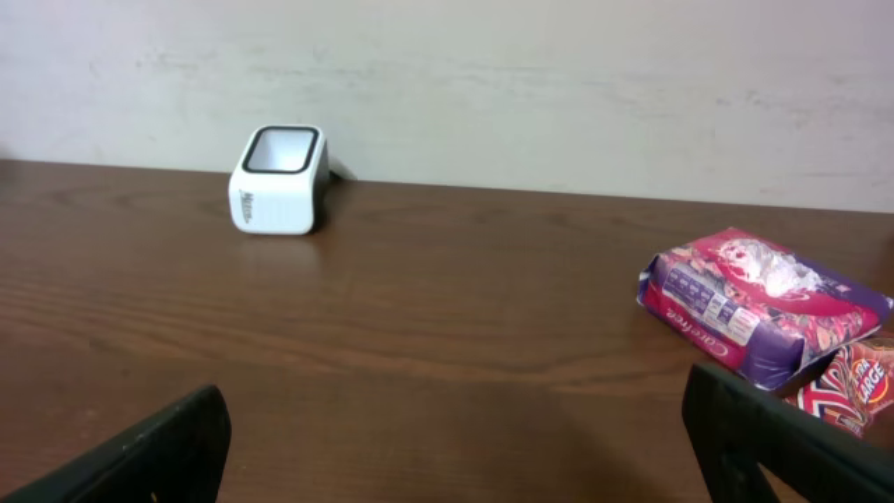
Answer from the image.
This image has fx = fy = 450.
Check whether the purple packet near x=756, y=302 lies right of the TCP.
yes
The purple packet near x=756, y=302: how far in front of the fingers, along the direction the hand points? Use a full sentence.
Along where the gripper points, the separation between its tips and the purple packet near x=756, y=302 is 19.9 cm.
